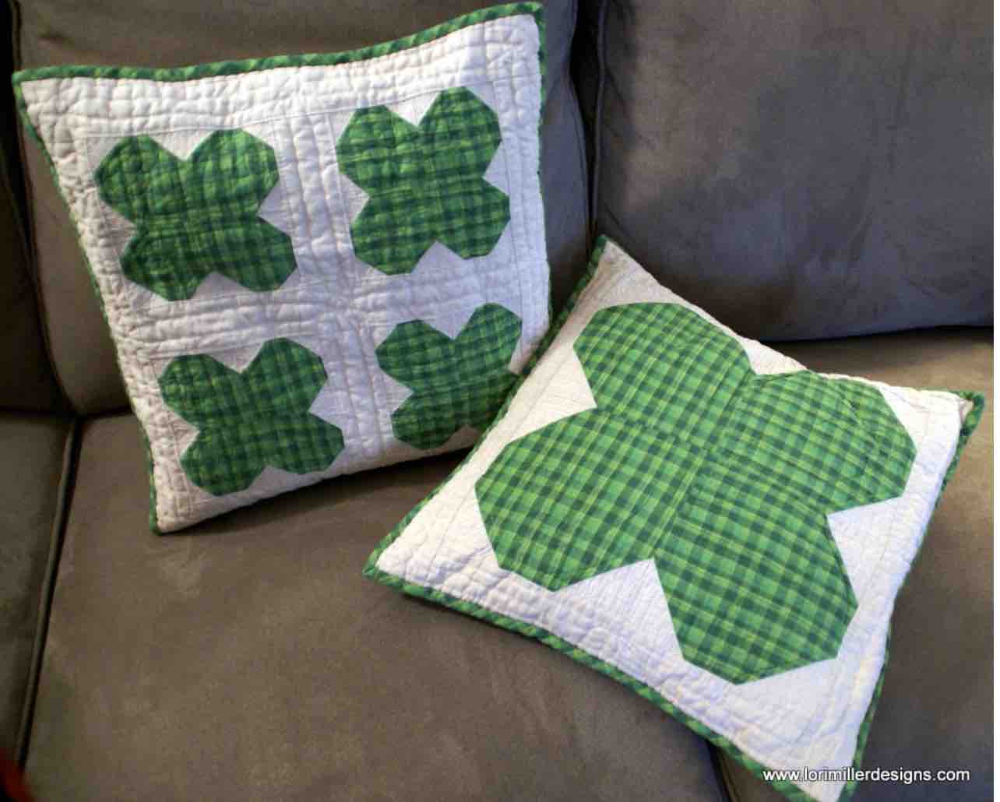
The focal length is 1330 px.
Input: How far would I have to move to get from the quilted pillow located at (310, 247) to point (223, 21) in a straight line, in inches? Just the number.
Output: 8.3
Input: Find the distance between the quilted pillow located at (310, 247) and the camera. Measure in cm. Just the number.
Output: 106.7
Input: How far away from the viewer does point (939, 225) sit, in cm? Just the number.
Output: 126.8
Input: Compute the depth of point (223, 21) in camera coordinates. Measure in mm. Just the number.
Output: 1107
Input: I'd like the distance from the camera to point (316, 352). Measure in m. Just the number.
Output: 1.102
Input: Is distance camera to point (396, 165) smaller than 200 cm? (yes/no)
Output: yes
